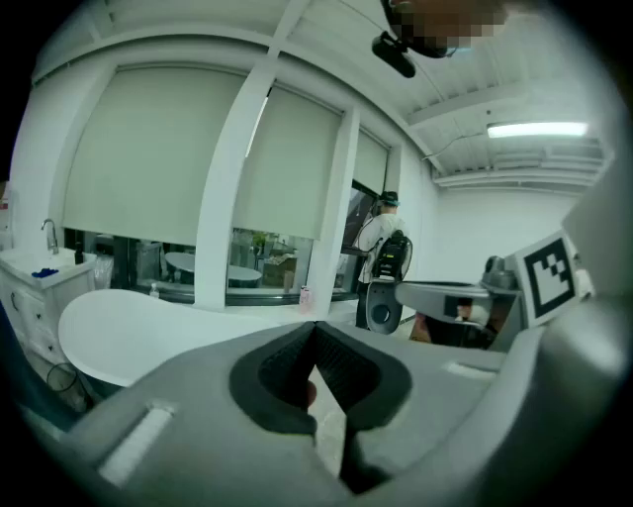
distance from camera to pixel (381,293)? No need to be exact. Approximately 115 centimeters
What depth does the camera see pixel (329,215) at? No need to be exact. Approximately 134 centimeters
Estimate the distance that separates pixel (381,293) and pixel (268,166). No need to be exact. Approximately 139 centimeters
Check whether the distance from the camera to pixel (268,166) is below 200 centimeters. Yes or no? Yes
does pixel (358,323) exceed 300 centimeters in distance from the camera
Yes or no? No
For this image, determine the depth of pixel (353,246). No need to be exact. Approximately 188 centimeters
